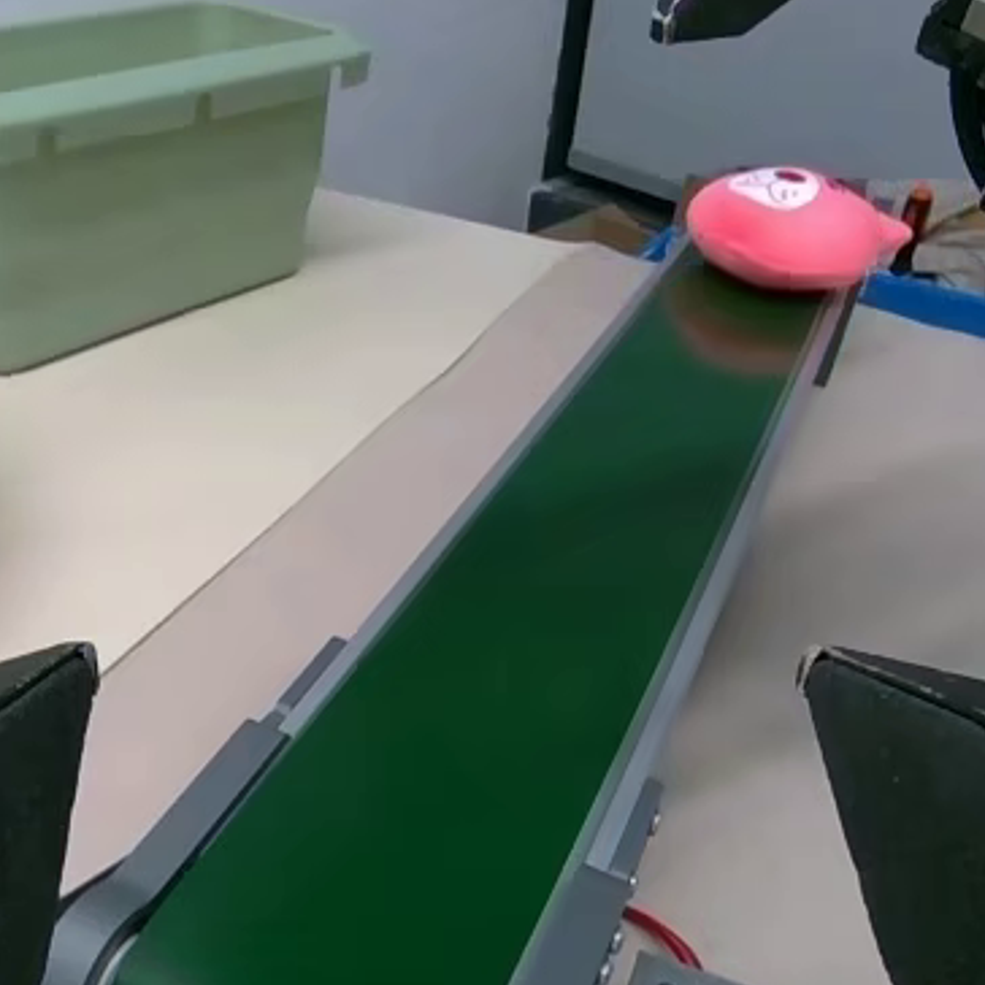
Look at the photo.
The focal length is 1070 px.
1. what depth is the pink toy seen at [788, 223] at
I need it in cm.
approx. 51.4 centimetres
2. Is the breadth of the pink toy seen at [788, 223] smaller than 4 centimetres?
no
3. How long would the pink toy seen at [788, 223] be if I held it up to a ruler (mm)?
approx. 98 millimetres
